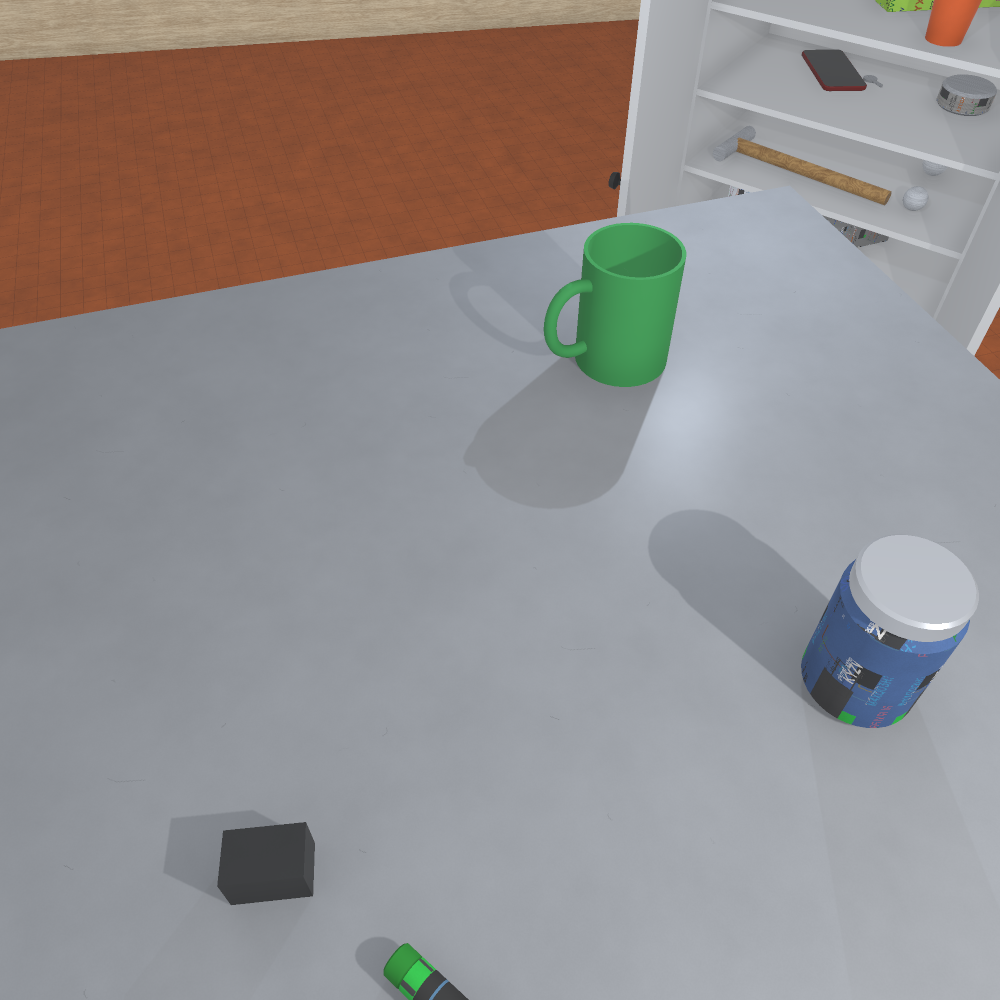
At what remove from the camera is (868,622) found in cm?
44.6

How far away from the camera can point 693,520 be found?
608 mm

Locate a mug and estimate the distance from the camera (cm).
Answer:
(622,305), 64.3 cm

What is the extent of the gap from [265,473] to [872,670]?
423mm

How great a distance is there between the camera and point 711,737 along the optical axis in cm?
50.0

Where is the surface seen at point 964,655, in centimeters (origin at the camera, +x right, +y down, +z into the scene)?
(28.6, 9.6, 53.6)

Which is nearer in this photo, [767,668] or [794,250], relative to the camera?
[767,668]

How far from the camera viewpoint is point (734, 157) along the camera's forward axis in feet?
5.330

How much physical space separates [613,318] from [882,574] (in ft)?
0.962

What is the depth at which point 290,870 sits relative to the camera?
16.63 inches

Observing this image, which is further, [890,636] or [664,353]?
[664,353]

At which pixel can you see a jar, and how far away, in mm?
(888,630), 437 mm

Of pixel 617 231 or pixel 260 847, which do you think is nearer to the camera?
pixel 260 847

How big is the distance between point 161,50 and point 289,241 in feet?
3.893

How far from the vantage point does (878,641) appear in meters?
0.443

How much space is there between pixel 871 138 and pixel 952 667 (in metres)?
1.135

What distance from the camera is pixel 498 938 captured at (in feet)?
1.408

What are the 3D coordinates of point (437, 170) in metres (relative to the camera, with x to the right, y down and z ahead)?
(-0.155, -0.819, 2.166)

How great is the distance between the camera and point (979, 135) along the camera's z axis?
1391 mm
